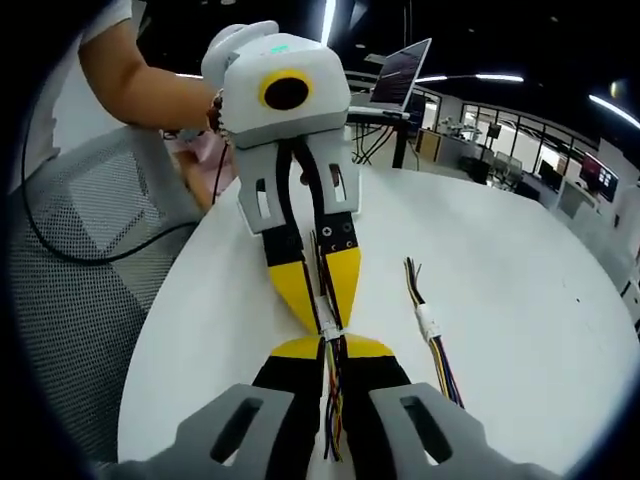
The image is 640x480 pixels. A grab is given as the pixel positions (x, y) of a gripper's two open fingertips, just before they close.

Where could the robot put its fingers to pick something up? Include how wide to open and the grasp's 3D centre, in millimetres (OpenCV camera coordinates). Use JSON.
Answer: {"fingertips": [[420, 341], [444, 335]], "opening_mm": 23, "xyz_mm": [83, 75, 141]}

